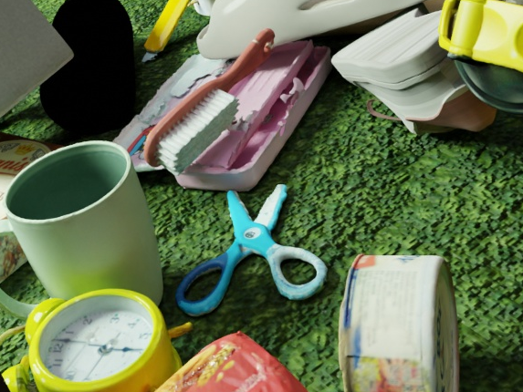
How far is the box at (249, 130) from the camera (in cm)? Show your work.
Opposite edges: (309, 40), (178, 184)
Physical size across the view ≈ 16.8 cm
Apparent size = √((309 − 178)² + (184 − 40)²) = 195 px
Focal length ≈ 840 px
Distance = focal length × physical size / apparent size = 840 × 16.8 / 195 = 72.4 cm
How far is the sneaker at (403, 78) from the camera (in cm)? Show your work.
Opposite edges: (408, 10), (477, 131)
Physical size across the view ≈ 10.8 cm
Apparent size = √((477 − 408)² + (131 − 10)²) = 139 px
Distance = focal length × physical size / apparent size = 840 × 10.8 / 139 = 65.3 cm
